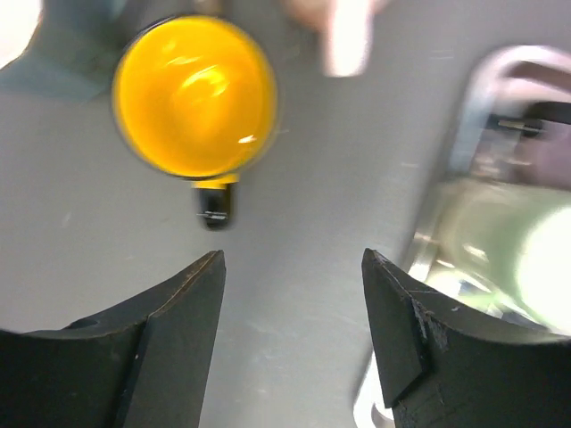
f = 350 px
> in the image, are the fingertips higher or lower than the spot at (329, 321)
higher
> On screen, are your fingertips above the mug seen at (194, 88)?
no
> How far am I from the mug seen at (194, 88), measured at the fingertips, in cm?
12.3 cm
